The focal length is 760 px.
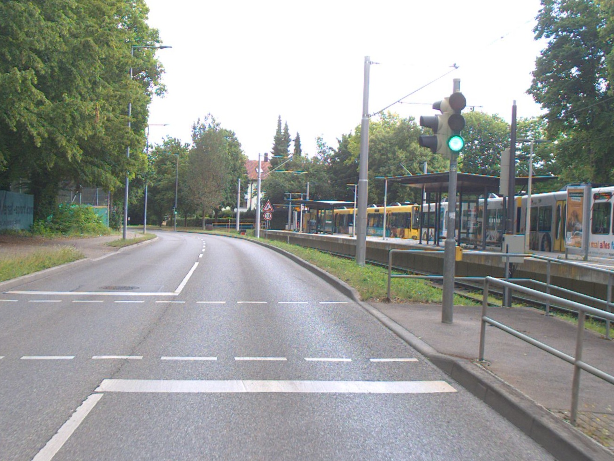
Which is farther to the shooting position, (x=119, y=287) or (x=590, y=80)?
(x=590, y=80)

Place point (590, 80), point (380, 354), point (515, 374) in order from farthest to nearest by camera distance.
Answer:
1. point (590, 80)
2. point (380, 354)
3. point (515, 374)

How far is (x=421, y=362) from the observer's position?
8.31 m

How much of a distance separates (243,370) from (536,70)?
4149cm

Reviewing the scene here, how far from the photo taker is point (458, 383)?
7265 mm

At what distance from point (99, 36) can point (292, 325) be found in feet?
49.4

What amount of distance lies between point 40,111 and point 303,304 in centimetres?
1210

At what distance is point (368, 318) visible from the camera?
38.4ft

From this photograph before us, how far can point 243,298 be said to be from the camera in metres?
14.1

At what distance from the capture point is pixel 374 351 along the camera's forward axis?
8945 millimetres

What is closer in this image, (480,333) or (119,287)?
(480,333)

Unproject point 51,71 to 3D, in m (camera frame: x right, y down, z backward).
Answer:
(-7.56, -4.48, -22.01)

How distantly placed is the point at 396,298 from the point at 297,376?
6.44 metres

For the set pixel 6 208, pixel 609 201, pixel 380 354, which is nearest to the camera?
pixel 380 354

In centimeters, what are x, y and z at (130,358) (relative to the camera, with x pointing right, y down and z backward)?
(-191, 132, -815)

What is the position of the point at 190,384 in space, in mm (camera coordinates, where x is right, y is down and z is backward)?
(-1081, 1363, -7018)

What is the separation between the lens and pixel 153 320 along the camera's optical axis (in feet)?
36.5

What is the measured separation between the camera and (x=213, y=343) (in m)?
9.15

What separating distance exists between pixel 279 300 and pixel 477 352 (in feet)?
18.5

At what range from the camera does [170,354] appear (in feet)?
27.5

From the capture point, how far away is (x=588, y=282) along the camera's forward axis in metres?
20.2

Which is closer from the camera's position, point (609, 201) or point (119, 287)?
point (119, 287)

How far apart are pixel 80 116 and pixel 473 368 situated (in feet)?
57.2
